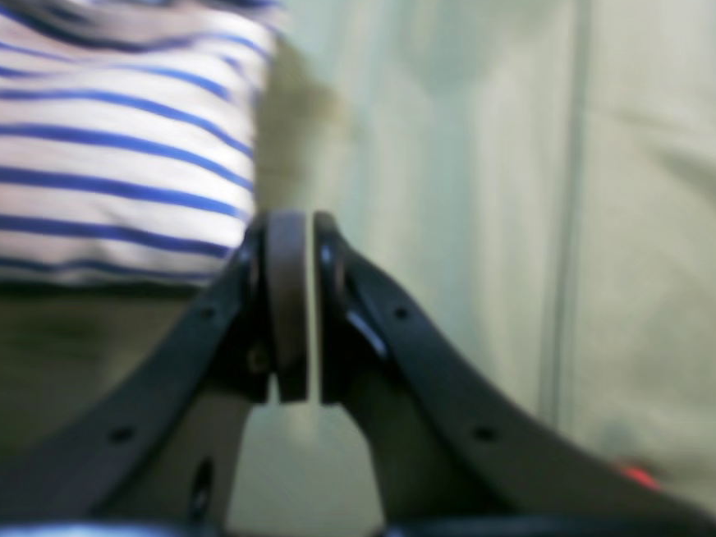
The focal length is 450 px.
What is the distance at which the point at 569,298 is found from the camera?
0.810 ft

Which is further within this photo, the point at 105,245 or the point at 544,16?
the point at 544,16

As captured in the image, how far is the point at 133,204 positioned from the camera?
0.172 m

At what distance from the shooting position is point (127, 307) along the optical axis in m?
0.204

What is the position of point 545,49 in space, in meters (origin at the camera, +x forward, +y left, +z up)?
(0.302, -0.117, 0.138)

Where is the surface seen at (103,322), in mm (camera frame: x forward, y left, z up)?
(200, 120, -25)

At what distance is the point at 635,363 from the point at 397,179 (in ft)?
0.501

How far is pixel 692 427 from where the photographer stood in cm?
23.3

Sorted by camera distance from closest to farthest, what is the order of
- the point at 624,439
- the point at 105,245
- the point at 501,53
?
the point at 105,245
the point at 624,439
the point at 501,53

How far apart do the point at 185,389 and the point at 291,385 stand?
0.129 feet

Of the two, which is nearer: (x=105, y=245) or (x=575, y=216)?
(x=105, y=245)

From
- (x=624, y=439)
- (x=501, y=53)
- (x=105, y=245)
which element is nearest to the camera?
(x=105, y=245)

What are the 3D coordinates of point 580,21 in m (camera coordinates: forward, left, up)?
(0.315, -0.144, 0.161)

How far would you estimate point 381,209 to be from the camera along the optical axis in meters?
0.246

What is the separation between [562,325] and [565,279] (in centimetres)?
2.5

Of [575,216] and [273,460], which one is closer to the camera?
[273,460]

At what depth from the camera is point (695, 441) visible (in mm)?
231

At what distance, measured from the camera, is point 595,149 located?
0.925 feet

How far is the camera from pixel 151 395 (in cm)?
6.2

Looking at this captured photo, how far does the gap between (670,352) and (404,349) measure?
231 millimetres

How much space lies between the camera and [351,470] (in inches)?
7.91

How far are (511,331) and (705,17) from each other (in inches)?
10.83

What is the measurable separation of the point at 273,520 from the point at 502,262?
0.168 meters
